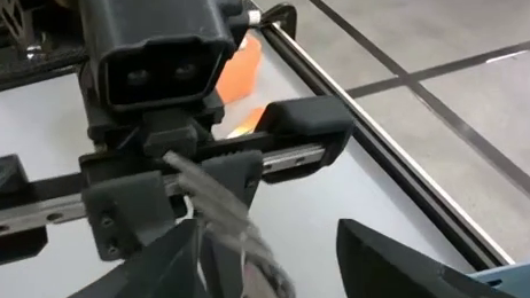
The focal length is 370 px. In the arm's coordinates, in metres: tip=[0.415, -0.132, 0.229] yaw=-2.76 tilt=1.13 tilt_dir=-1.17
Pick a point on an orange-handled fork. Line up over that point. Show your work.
Orange-handled fork: pixel (225, 226)
Where the gripper would land: (274, 291)
Error right in the image ≈ -0.019 m
Error up in the image ≈ 0.028 m
Image right, in the arm's axes = (cos(yaw), sin(yaw)) = (cos(-2.76), sin(-2.76)) = (-0.928, -0.372)
Image up, in the arm's axes = (-sin(yaw), cos(yaw)) = (0.372, -0.928)
Move = error right × image right + error up × image up = -0.019 × (-0.928, -0.372) + 0.028 × (0.372, -0.928) = (0.028, -0.019) m
Target = tip + move = (0.415, -0.132) + (0.028, -0.019) = (0.443, -0.151) m
Length of the move = √(0.028² + (-0.019)²) = 0.034 m
Lined up before moving (within 0.02 m)? 0.034 ≥ 0.02, so no
